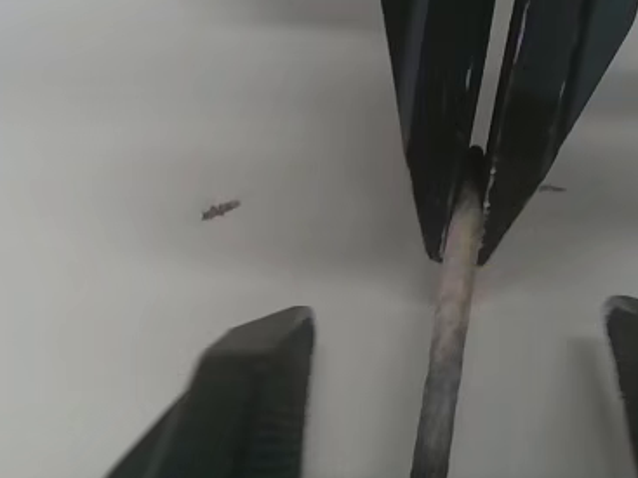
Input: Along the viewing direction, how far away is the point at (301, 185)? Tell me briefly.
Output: Looks like 12.2 centimetres.
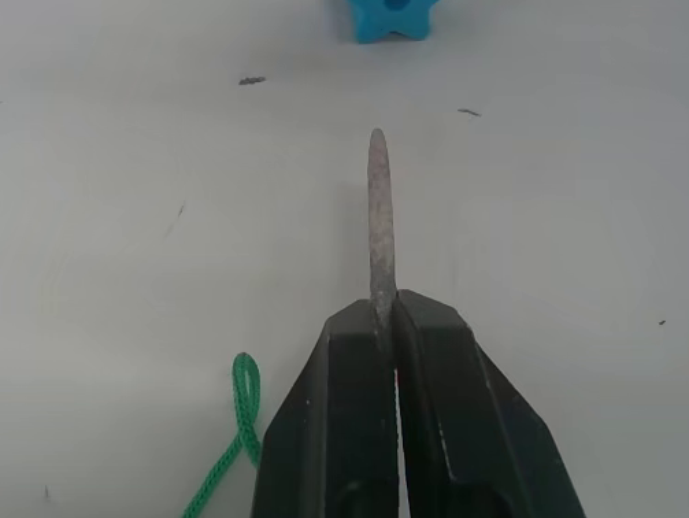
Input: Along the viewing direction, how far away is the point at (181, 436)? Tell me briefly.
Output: Looks like 10.7 centimetres.
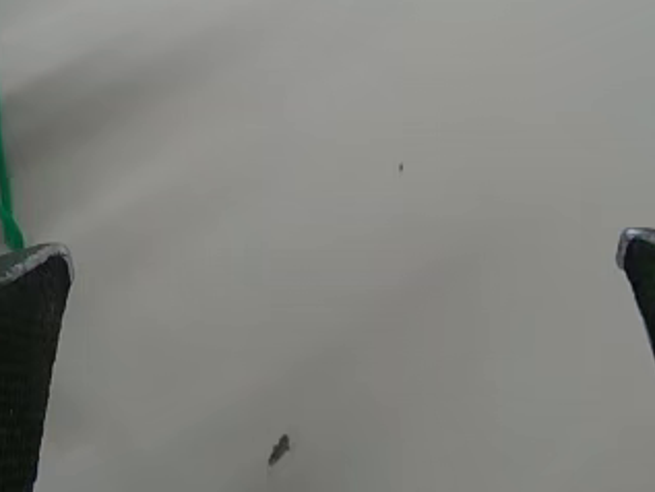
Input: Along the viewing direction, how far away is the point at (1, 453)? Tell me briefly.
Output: Looks like 7.7 centimetres.
